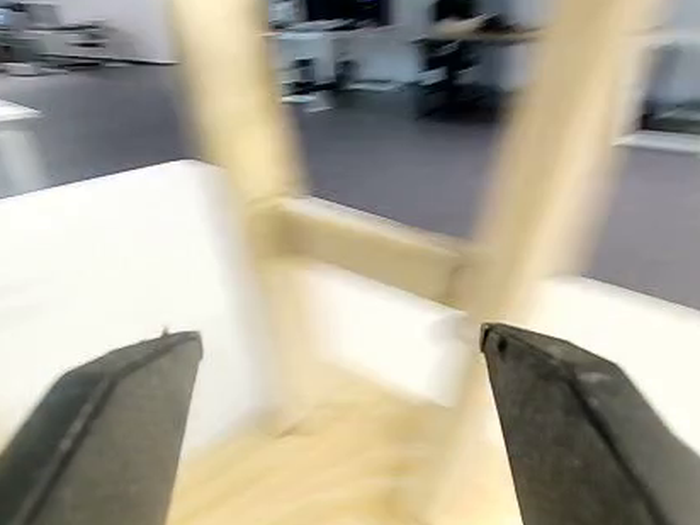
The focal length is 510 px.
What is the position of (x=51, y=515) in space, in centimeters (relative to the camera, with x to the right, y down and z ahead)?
(-3.2, 2.7, 5.5)

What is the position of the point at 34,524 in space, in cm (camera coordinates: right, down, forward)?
(-3.2, 2.7, 5.3)

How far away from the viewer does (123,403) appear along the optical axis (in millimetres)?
71

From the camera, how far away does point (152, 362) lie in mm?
80

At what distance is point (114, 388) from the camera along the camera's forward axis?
7.0 centimetres

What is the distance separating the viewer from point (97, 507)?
0.064m

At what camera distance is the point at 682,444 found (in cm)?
6.0

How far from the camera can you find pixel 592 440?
0.062 meters

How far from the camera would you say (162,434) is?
0.083m

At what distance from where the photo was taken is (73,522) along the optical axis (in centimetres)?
5.9

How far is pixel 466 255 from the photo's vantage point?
0.557ft
